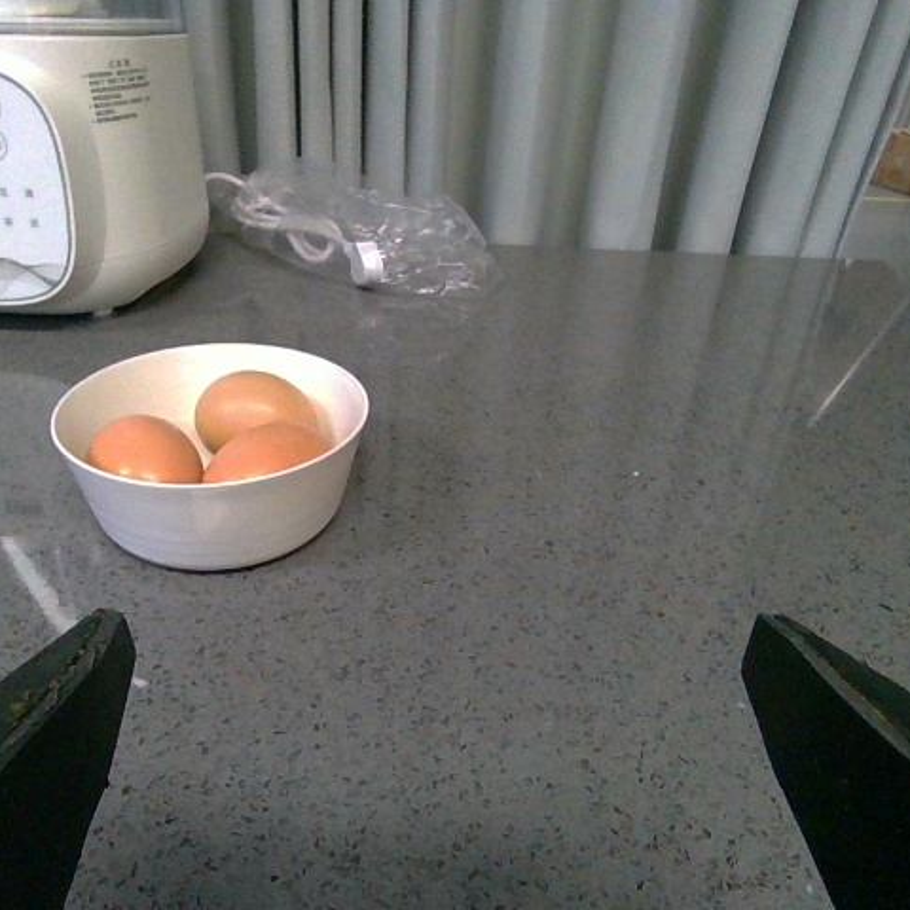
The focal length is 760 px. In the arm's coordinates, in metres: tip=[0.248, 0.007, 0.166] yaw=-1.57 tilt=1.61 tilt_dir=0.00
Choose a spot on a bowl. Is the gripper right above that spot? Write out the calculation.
Bowl: at (213, 522)
Where the gripper would land: below the image
Gap right in the image ≈ -0.059 m
Gap up in the image ≈ 0.134 m
Image right, in the arm's axes = (cos(yaw), sin(yaw)) = (cos(-1.57), sin(-1.57)) = (0.001, -1.000)
Image up, in the arm's axes = (-sin(yaw), cos(yaw)) = (1.000, 0.001)
Move = gap right · image right + gap up · image up = -0.059 · (0.001, -1.000) + 0.134 · (1.000, 0.001) = (0.134, 0.059) m
New position = tip + move = (0.248, 0.007) + (0.134, 0.059) = (0.382, 0.066) m
Distance to move = √(0.134² + 0.059²) = 0.146 m
Lined up (within 0.02 m)? 0.146 ≥ 0.02, so no
